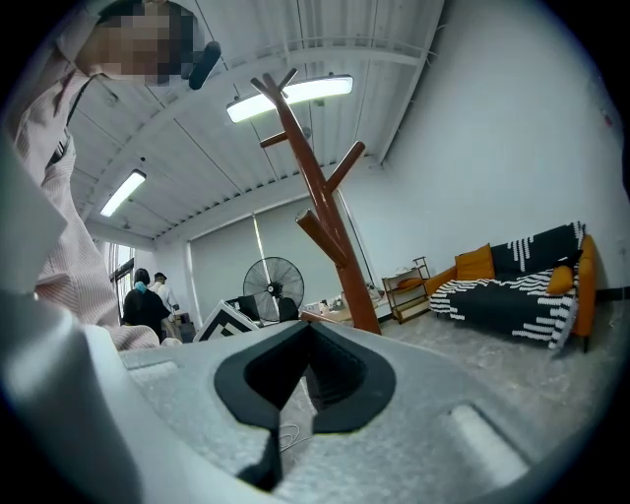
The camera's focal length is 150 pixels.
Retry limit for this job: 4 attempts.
**Question:** Which one is closer to the lens, the point at column 316, row 126 or the point at column 393, row 146, in this image?
**Answer:** the point at column 316, row 126

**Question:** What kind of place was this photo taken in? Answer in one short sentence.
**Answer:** It is a large indoor room with white walls and a ribbed white ceiling.

**Question:** Between the point at column 283, row 257 and the stand at column 325, row 218, which is at greater depth?
**Answer:** the point at column 283, row 257

**Question:** is the point at column 354, row 133 more distant from the lens than the point at column 224, row 275
**Answer:** no

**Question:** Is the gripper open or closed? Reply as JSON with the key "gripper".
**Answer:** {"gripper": "closed"}

**Question:** What is the distance between the camera and the point at column 314, row 144? Use cm. Round it. Don't use digits.
**Answer:** one hundred ninety-nine centimetres

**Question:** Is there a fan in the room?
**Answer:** Yes, there is.

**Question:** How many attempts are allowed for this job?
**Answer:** 4 attempts

